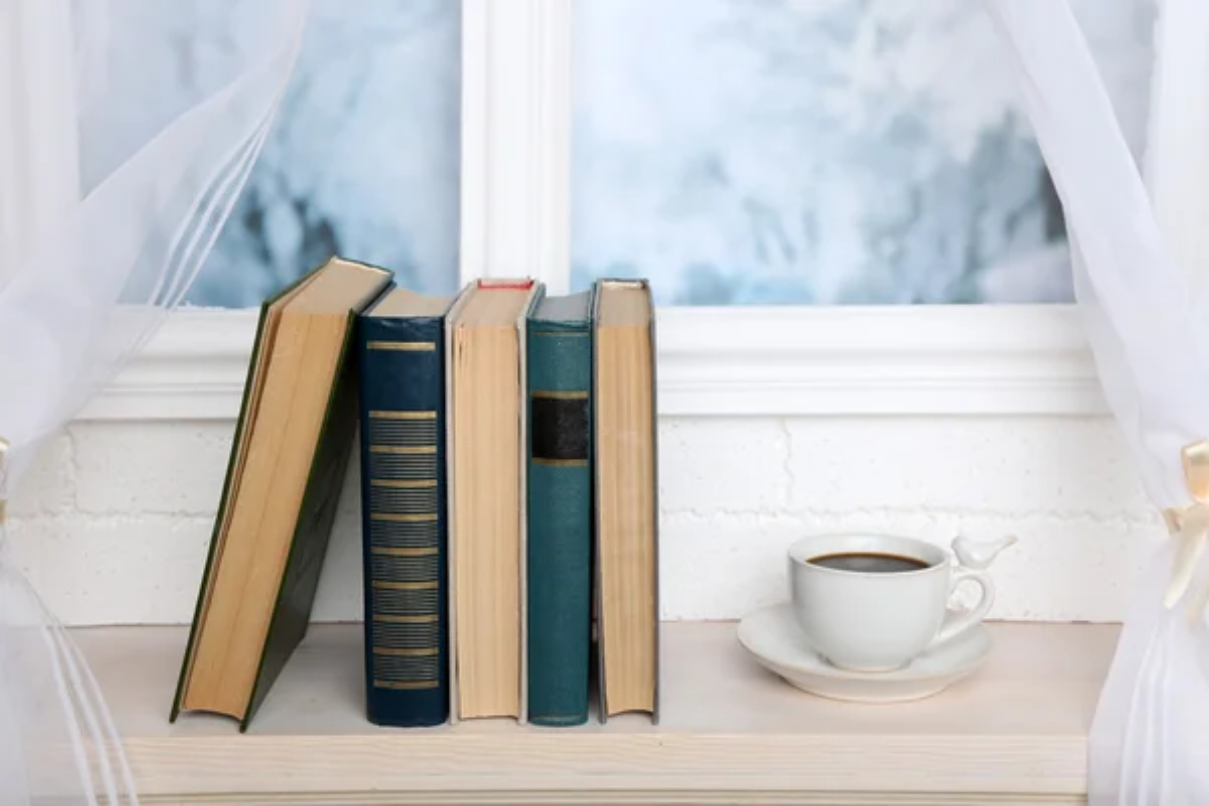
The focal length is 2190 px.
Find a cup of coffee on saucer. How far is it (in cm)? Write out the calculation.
Position in the image: (875, 617)
Opposite edges: (740, 639), (994, 597)
Apparent size = sqrt((994 - 740)**2 + (639 - 597)**2) = 257 px
Real size ~ 13.0 cm
Depth = focal length * real size / apparent size = 2190 * 13.0 / 257 = 110.8 cm
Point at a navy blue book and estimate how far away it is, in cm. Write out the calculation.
Position in the image: (406, 510)
Opposite edges: (401, 289), (406, 724)
Apparent size = sqrt((406 - 401)**2 + (724 - 289)**2) = 435 px
Real size ~ 21.3 cm
Depth = focal length * real size / apparent size = 2190 * 21.3 / 435 = 107.2 cm
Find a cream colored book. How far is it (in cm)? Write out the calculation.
Position in the image: (486, 500)
Opposite edges: (486, 714), (490, 283)
Apparent size = sqrt((490 - 486)**2 + (714 - 283)**2) = 431 px
Real size ~ 21.2 cm
Depth = focal length * real size / apparent size = 2190 * 21.2 / 431 = 107.7 cm
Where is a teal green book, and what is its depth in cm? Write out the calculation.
Position in the image: (559, 510)
Opposite edges: (559, 724), (563, 297)
Apparent size = sqrt((563 - 559)**2 + (724 - 297)**2) = 427 px
Real size ~ 20.9 cm
Depth = focal length * real size / apparent size = 2190 * 20.9 / 427 = 107.2 cm
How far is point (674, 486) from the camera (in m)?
1.24
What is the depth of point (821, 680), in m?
1.11
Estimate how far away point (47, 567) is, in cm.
123.4
